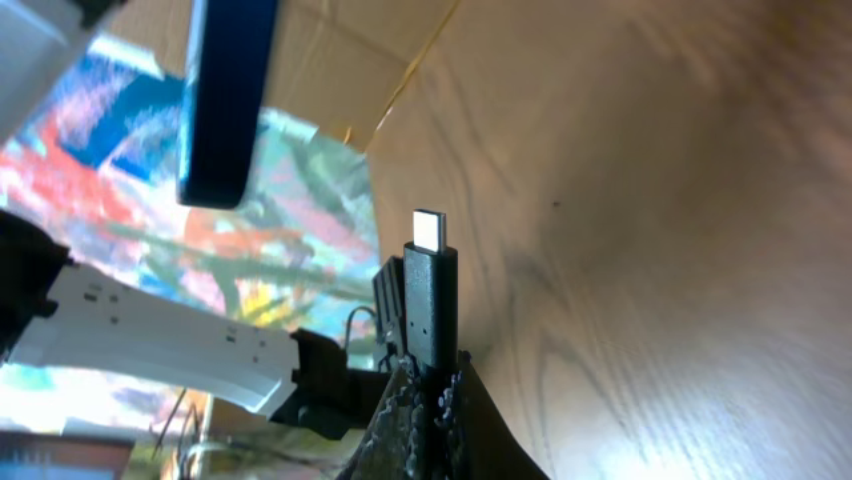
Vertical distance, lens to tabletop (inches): 11.6
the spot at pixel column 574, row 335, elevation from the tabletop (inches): 0.0
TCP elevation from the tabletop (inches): 9.4
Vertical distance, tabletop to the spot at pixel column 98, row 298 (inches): 12.8
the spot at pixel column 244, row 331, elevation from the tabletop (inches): 8.3
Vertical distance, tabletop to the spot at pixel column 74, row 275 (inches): 13.5
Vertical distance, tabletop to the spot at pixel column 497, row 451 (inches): 9.7
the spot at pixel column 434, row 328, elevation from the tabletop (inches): 9.8
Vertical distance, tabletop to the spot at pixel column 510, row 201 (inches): 0.0
